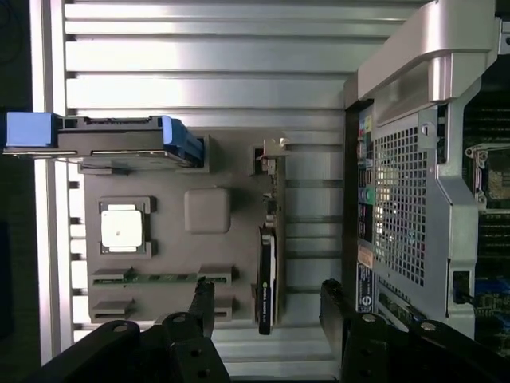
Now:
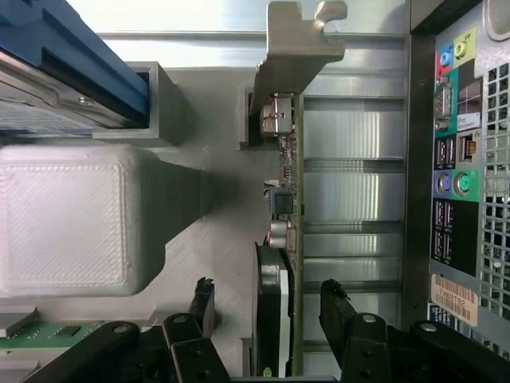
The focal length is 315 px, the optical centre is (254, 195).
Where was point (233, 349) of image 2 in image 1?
[246, 290]
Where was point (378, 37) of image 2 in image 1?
[329, 109]
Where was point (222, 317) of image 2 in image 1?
[239, 272]
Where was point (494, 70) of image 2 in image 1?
[376, 140]
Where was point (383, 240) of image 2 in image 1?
[332, 227]
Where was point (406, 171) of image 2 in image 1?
[343, 187]
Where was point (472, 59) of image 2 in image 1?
[371, 131]
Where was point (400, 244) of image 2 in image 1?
[341, 229]
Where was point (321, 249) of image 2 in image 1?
[296, 232]
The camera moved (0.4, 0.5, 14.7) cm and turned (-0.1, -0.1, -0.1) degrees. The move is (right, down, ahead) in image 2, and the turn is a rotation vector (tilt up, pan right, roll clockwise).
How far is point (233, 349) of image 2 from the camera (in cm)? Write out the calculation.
Match in image 1: (246, 290)
Lens distortion: small
Corrected for the turn = (246, 290) rotated by (0.1, 0.1, 0.1) degrees = (246, 289)
Disparity in y = 289 - 349 = -60 px
Pixels from centre = 289 - 195 = 94 px
Depth = (focal length * move down - pixels from centre * move ahead) / disparity = (315 * 0.5 - 94 * 14.7) / (-60) = (157.5 - 1381.8) / (-60) = -1224.3 / (-60) = 20.4 cm
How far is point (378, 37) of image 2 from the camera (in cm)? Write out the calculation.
Match in image 1: (329, 109)
Lens distortion: small
Corrected for the turn = (329, 109) rotated by (0.1, 0.1, 0.1) degrees = (330, 109)
Disparity in y = 109 - 37 = 72 px
Pixels from centre = 109 - 195 = -86 px
Depth = (focal length * move down - pixels from centre * move ahead) / disparity = (315 * 0.5 - (-86) * 14.7) / 72 = (157.5 - (-1264.2)) / 72 = 1421.7 / 72 = 19.7 cm
